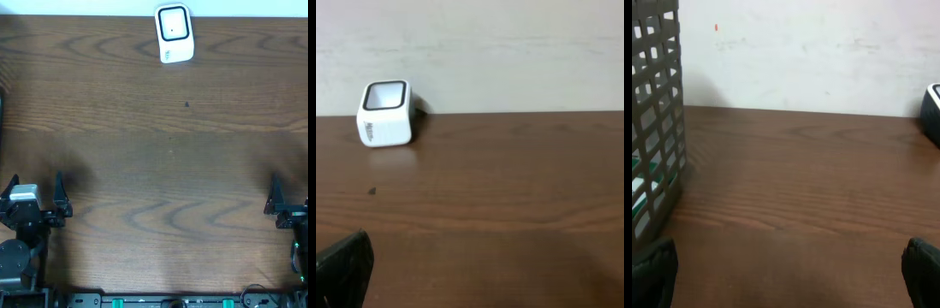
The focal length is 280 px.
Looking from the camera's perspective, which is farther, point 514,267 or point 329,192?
point 329,192

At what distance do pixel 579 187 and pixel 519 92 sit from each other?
11.09 inches

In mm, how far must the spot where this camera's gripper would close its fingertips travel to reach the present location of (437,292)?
198

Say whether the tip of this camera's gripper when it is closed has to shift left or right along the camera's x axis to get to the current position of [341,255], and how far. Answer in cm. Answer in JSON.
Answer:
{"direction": "left", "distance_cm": 4.8}

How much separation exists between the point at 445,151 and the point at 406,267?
0.227m

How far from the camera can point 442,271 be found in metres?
0.282

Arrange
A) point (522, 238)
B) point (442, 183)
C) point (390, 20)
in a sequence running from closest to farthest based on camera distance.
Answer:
point (522, 238) → point (442, 183) → point (390, 20)

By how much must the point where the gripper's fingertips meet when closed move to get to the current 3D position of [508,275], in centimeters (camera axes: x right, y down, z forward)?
(2.5, 8.4, 17.4)

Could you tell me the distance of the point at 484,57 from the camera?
1.829 feet

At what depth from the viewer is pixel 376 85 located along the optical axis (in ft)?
1.809

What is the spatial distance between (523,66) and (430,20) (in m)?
0.199

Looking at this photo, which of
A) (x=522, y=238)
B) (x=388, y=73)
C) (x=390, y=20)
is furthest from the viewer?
(x=388, y=73)

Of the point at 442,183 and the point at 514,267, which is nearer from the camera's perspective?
the point at 514,267

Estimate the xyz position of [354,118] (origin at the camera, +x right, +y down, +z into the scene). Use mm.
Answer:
(-251, -79, 650)

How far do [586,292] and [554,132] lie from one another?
0.321 metres

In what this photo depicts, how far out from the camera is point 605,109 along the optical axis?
572 millimetres

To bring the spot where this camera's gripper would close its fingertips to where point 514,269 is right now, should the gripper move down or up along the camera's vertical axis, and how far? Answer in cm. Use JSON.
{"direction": "down", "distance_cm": 8.0}

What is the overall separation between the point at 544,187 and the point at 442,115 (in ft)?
1.060

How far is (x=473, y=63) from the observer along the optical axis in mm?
566

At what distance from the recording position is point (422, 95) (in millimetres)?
619

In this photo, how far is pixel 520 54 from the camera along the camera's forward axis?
0.543 metres

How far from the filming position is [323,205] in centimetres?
39.6

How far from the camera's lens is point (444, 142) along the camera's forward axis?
1.694 ft

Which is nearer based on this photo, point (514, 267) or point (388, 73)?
point (514, 267)

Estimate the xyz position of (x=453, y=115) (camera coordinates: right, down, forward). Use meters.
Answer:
(-0.032, -0.083, 0.618)

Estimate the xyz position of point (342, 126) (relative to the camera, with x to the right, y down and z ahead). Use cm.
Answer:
(-26.2, -5.7, 61.8)

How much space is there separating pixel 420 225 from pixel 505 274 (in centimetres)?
12.2
